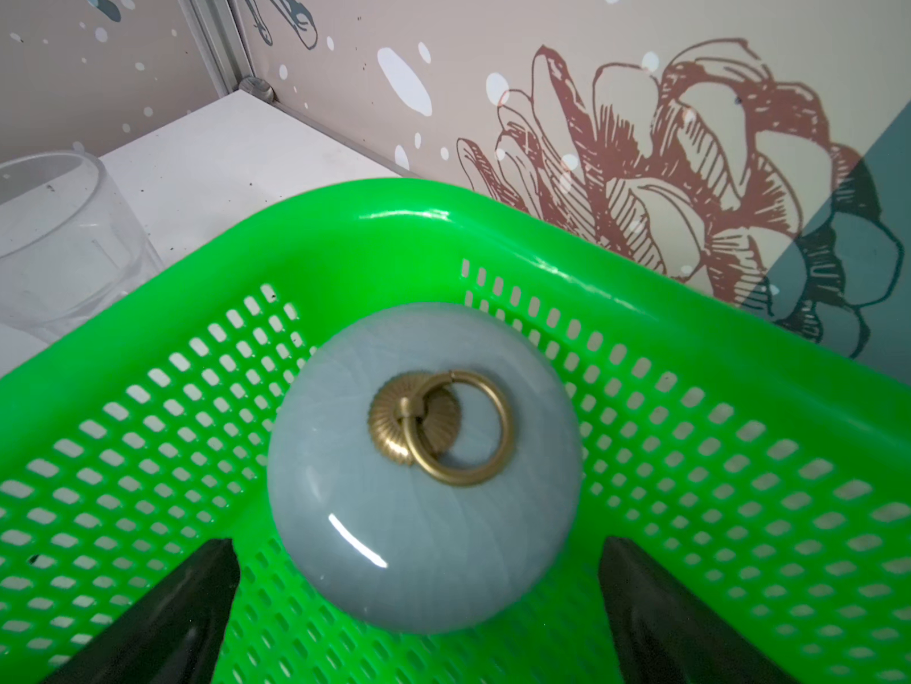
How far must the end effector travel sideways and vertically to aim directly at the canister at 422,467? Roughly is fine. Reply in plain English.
Go 0.00 m to the right and 0.03 m up.
